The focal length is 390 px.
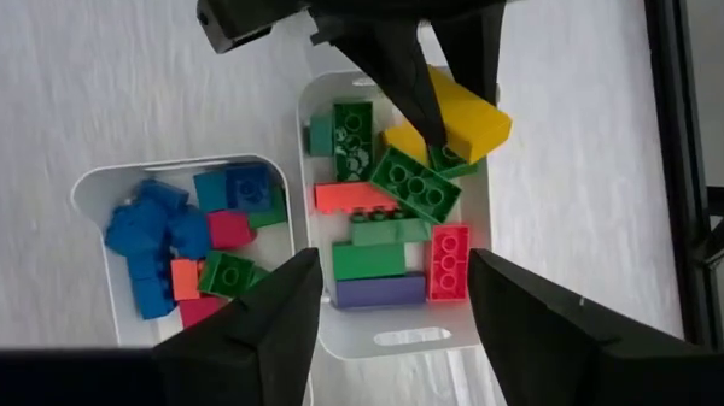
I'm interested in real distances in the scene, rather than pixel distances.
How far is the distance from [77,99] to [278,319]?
345mm

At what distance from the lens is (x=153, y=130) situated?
1.056 feet

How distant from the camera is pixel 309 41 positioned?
0.329 meters

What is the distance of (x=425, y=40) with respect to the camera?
33.5 cm

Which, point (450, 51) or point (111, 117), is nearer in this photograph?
point (450, 51)

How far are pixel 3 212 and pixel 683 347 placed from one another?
42.9 cm

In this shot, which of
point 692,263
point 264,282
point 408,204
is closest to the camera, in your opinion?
point 264,282

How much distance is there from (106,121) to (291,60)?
16.0cm

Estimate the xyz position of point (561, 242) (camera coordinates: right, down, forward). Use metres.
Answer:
(0.184, 0.037, 0.364)

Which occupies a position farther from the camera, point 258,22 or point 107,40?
point 107,40

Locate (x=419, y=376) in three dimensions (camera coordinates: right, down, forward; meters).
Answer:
(0.053, 0.159, 0.360)

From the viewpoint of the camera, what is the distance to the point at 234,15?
0.127 metres

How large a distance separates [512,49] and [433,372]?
0.980 feet

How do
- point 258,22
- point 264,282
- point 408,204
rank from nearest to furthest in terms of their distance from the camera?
point 264,282 → point 258,22 → point 408,204

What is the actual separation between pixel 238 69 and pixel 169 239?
5.87 inches

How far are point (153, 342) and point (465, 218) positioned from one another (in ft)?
0.932

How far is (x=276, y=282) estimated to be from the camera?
0.083 m

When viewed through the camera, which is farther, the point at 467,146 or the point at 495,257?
the point at 467,146

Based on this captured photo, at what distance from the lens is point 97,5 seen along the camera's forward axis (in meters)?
0.311

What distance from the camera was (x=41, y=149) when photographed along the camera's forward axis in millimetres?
314

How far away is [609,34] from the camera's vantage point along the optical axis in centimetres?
35.3

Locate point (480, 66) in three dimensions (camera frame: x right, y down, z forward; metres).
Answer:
(0.057, -0.065, 0.189)

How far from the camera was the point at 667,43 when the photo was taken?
347 millimetres
